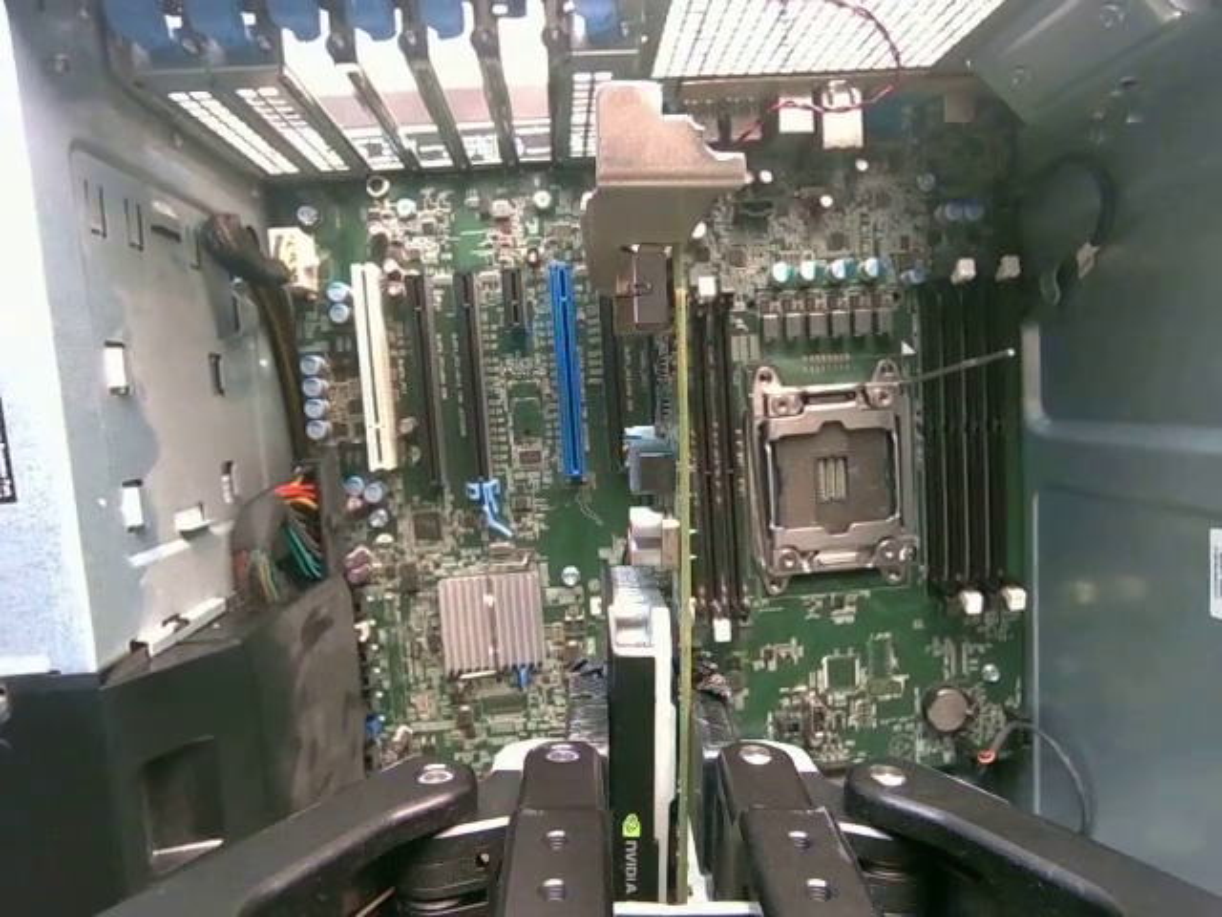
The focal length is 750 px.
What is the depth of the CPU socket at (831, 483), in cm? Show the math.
True size ≈ 8.4 cm
Opposite edges: (826, 384), (837, 569)
Size in pixels = √((837 − 826)² + (569 − 384)²) = 185 px
Depth = focal length × true size / size in pixels = 750 × 8.4 / 185 = 34.1 cm
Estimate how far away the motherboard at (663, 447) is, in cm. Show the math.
True size ≈ 30.5 cm
Opposite edges: (341, 469), (1016, 425)
Size in pixels = √((1016 − 341)² + (469 − 425)²) = 676 px
Depth = focal length × true size / size in pixels = 750 × 30.5 / 676 = 33.8 cm
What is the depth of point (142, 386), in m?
0.22
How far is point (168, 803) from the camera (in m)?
0.20
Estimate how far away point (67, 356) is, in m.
0.19
